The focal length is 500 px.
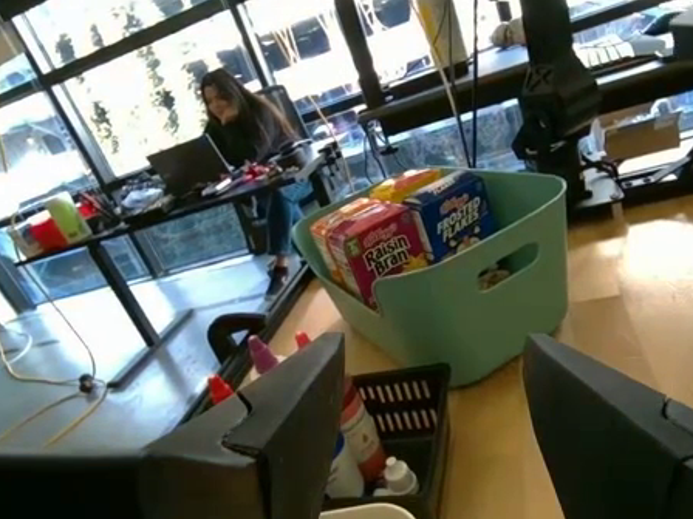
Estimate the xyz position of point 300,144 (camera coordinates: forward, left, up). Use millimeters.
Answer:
(2304, 202, 522)

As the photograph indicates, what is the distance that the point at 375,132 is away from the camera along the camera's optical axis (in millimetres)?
1173

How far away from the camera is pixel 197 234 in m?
3.755

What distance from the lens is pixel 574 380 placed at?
7.9 cm

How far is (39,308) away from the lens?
437.2 cm

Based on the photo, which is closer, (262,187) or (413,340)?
(413,340)

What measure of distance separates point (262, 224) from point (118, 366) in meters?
1.162

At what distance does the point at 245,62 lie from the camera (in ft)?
10.926

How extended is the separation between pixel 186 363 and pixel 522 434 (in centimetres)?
252.2

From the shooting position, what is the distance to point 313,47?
3163mm

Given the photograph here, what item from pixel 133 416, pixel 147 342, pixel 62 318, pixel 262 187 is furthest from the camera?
pixel 62 318

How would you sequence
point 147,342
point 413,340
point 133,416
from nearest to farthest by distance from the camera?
point 413,340, point 133,416, point 147,342

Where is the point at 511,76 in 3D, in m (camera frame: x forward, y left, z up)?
(0.982, -0.330, 0.367)

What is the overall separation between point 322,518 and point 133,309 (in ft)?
9.694

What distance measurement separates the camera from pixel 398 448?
1.184 ft

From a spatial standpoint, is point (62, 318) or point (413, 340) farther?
point (62, 318)

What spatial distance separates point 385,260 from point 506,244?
13.0 centimetres

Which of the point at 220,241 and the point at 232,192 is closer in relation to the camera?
the point at 232,192

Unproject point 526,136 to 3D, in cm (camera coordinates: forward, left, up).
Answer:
(57.5, -21.2, 14.5)

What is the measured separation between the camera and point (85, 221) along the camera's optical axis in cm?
243.0

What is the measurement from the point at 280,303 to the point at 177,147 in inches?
74.14

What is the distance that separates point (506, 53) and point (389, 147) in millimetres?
356

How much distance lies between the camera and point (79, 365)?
314.4 centimetres
